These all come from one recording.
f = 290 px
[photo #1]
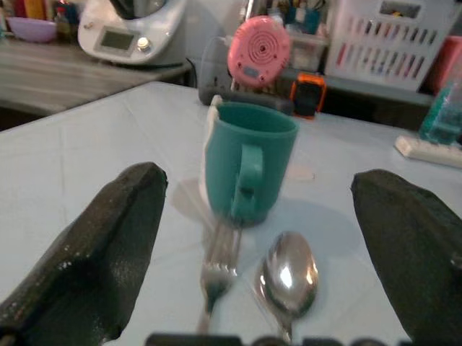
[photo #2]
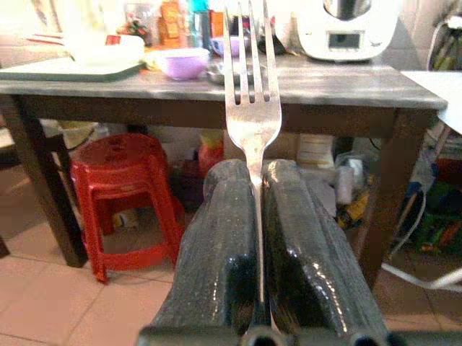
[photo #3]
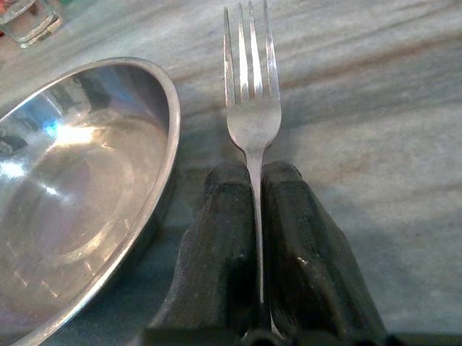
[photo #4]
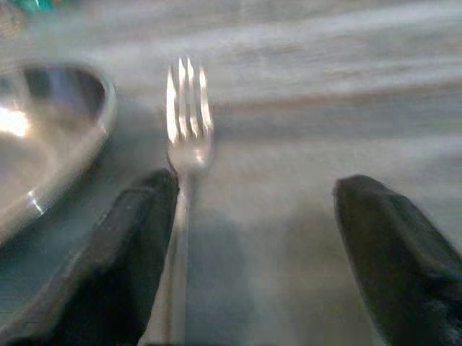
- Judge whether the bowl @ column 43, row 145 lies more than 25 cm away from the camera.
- No
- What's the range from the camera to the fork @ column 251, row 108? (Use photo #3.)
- 12.9 cm
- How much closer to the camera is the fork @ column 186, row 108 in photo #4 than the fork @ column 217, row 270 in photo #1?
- 5.9 cm
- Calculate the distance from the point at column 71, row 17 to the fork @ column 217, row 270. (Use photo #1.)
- 119.7 cm
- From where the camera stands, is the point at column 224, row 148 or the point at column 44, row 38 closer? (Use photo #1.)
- The point at column 224, row 148
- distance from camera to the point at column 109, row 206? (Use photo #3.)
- 14.1 cm
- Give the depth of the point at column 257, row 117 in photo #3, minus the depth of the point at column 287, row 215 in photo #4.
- 2.3 cm
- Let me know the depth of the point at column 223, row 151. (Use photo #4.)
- 12.8 cm
